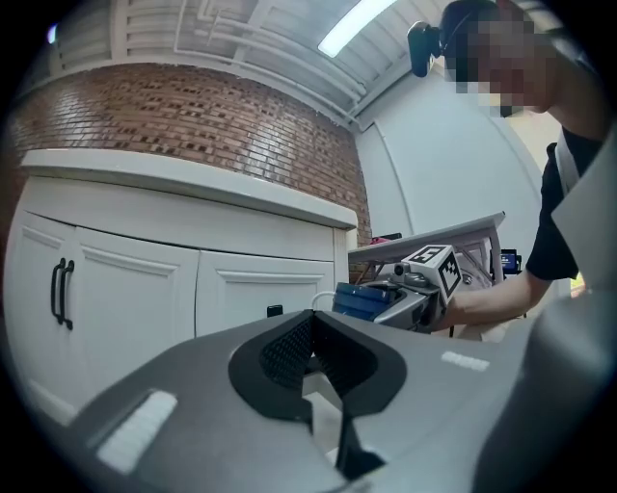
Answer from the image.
distance from camera to the surface at (339, 299) (millimeters)?
173 mm
Can you see whether the surface at (211, 200) or the surface at (298, 213) is farther from the camera?
the surface at (298, 213)
What's the z-distance of the surface at (193, 297) from the camera (millimeters)?
194 mm
How far is the surface at (345, 254) from where the picture was taken (millimeters)?
388 mm
